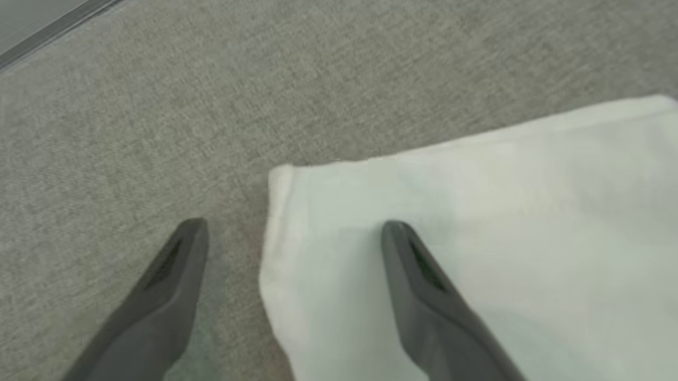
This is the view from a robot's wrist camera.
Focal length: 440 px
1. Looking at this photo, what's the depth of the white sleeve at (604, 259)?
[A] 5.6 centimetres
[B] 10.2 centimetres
B
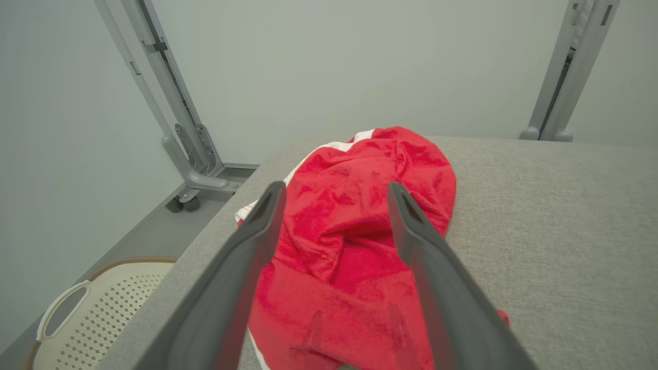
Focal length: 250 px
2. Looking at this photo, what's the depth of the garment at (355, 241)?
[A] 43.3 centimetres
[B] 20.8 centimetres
B
